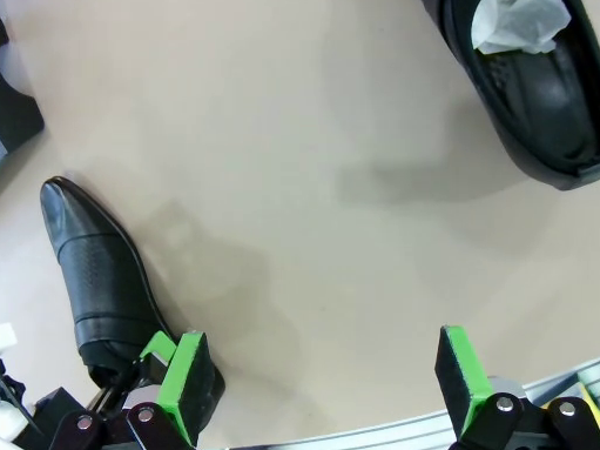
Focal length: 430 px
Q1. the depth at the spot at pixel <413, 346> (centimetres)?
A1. 32.5 cm

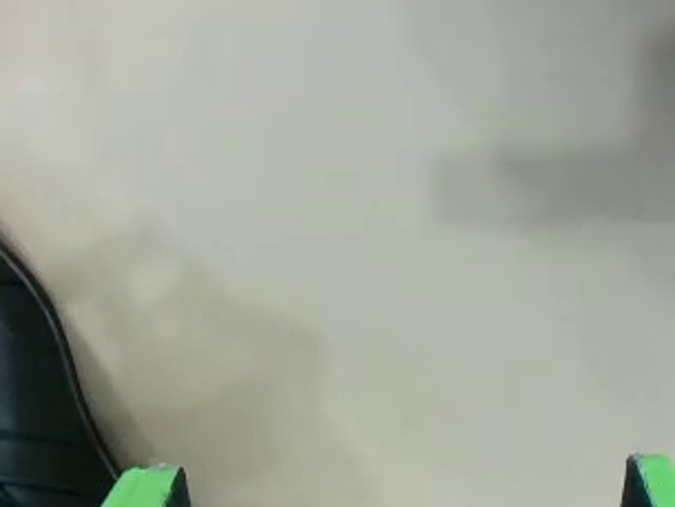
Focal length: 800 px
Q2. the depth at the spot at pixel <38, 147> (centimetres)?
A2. 35.8 cm

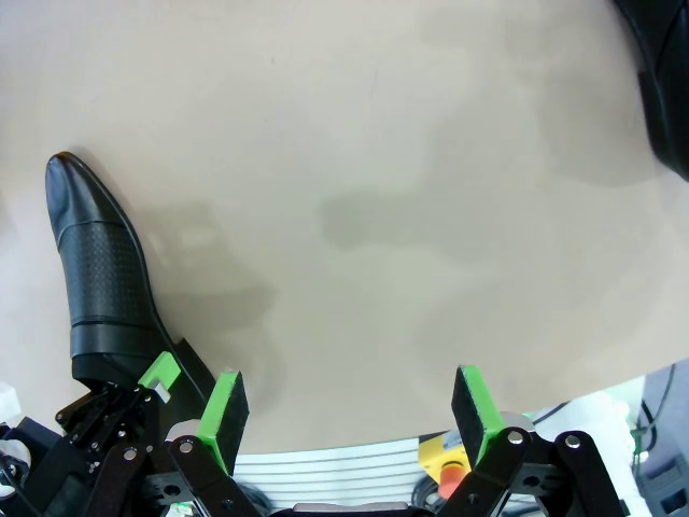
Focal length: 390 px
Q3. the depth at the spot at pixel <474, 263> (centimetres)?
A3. 26.3 cm

